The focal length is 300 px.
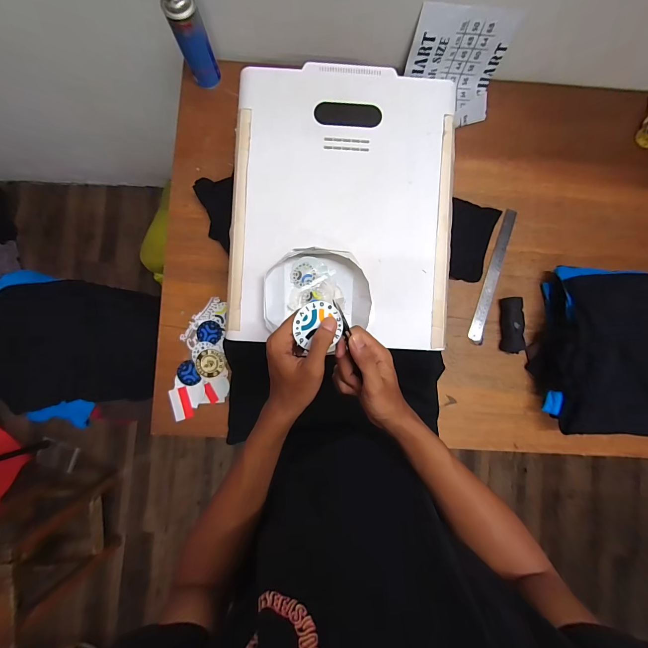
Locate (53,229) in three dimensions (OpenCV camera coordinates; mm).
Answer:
(-1383, -481, 1556)

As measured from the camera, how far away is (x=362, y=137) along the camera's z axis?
1.833 ft

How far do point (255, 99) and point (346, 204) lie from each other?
0.820 ft

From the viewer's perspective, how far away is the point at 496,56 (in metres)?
0.687

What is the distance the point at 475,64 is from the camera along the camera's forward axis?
0.705m

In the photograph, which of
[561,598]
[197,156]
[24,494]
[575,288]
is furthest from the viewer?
[24,494]

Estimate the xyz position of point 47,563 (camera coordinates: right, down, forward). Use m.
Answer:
(-1.146, 0.992, 1.262)

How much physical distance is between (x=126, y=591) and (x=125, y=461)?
1.957 feet

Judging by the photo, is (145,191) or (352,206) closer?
(352,206)

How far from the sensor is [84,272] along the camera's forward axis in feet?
5.130

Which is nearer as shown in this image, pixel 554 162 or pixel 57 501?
pixel 554 162

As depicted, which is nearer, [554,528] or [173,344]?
[173,344]

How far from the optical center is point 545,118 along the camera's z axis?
0.742 meters

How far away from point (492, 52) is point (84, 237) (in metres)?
1.845

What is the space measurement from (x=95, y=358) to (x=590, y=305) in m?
1.285

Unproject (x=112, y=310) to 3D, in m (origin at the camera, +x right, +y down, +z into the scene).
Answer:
(-0.658, -0.041, 0.946)

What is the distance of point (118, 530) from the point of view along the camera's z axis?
1.450 metres

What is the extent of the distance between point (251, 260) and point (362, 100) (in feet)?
1.171

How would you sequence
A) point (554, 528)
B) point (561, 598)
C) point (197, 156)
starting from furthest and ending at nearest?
1. point (554, 528)
2. point (197, 156)
3. point (561, 598)

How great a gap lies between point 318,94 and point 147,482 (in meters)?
1.717

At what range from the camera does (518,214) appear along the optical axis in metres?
0.735

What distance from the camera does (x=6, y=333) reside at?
848 millimetres

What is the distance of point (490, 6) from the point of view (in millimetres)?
606
